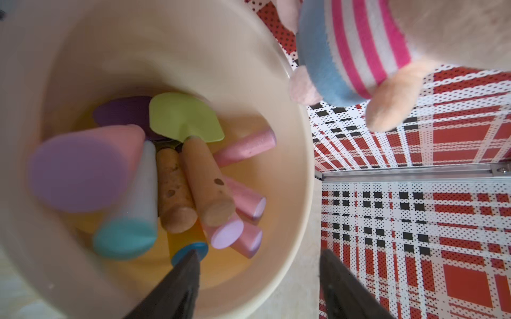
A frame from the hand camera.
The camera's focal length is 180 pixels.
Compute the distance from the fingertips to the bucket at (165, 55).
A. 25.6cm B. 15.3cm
B
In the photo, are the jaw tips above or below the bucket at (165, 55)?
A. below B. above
A
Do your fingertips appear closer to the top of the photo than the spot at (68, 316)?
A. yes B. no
A
